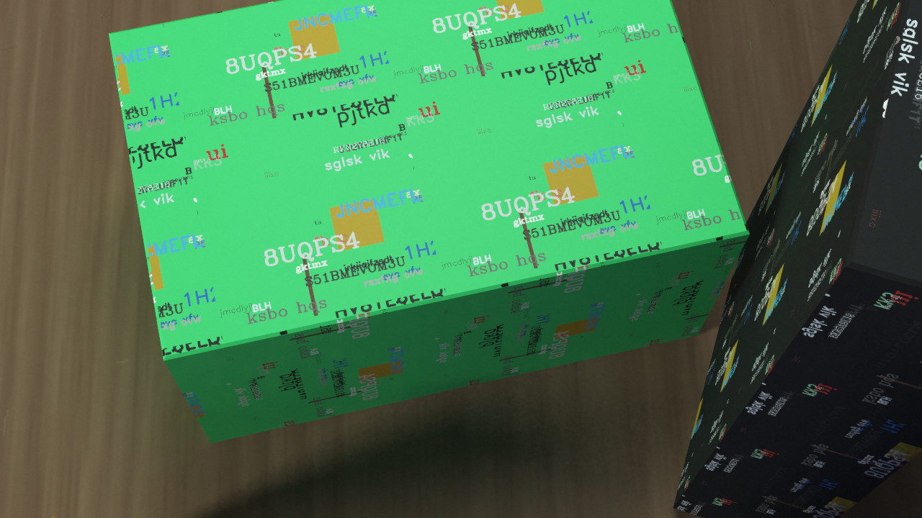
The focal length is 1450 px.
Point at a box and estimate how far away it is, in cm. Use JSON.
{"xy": [417, 196], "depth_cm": 37.4}
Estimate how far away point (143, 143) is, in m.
0.379
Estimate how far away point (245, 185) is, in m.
0.375
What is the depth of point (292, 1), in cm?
39.6
